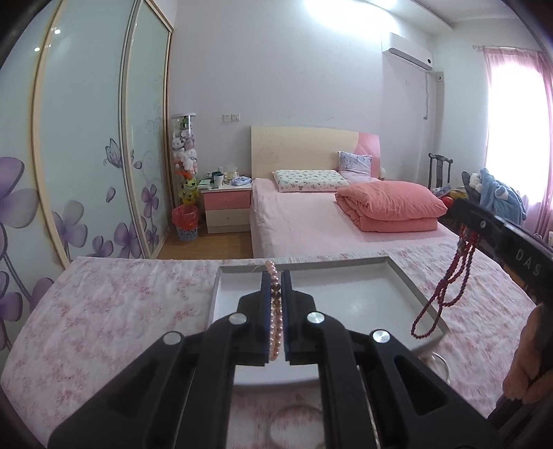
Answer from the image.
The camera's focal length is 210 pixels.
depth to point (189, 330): 26 cm
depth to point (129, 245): 122 cm
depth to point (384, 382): 4 cm
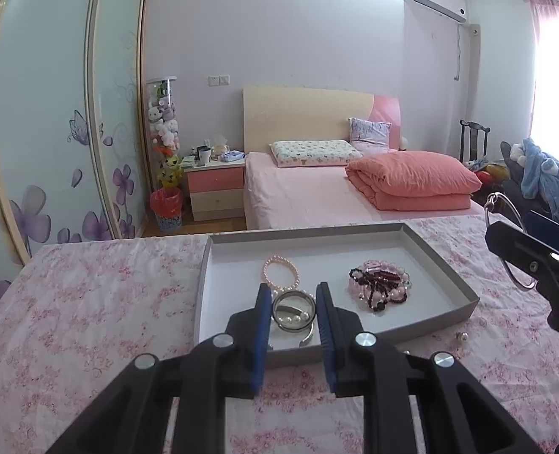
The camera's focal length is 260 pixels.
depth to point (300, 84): 201 cm
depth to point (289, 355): 21 cm
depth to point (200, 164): 188 cm
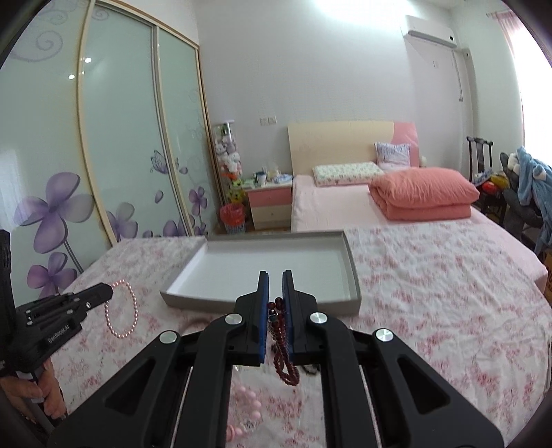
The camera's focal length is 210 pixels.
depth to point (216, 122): 216 cm
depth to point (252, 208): 217 cm
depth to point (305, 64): 180 cm
